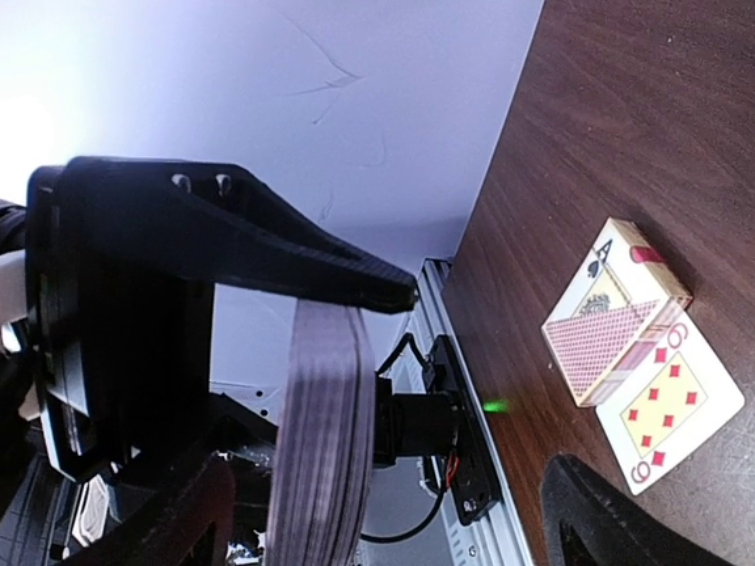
Question: How far are you from the card at x=680, y=395? Measure from the fingertips. (Unit: centimeters)
Answer: 17.4 cm

